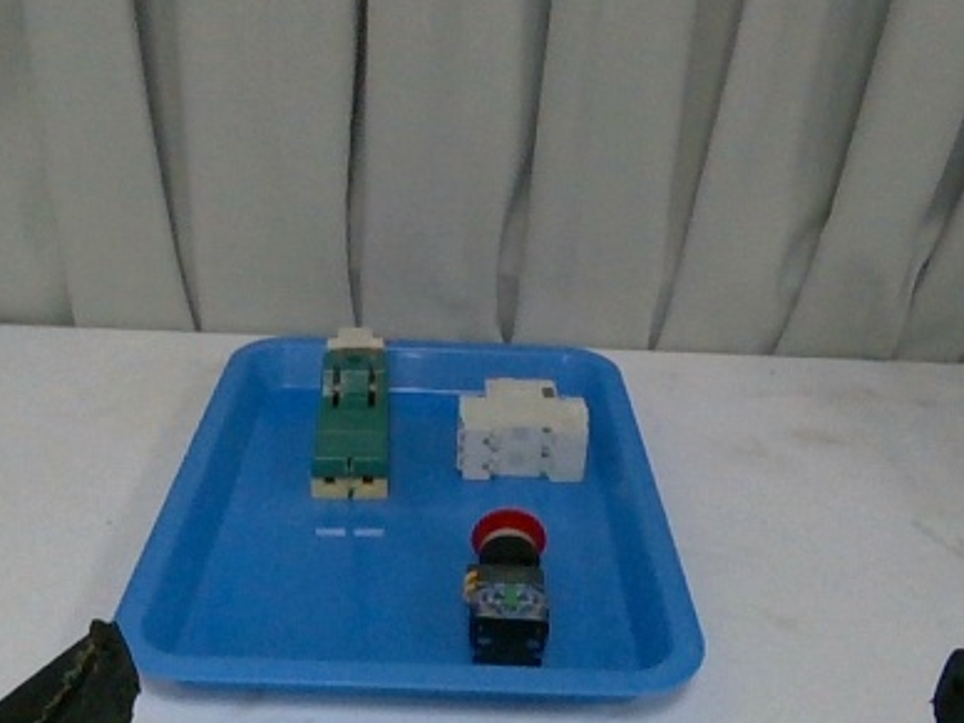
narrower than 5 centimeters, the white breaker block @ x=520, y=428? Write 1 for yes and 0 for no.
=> 0
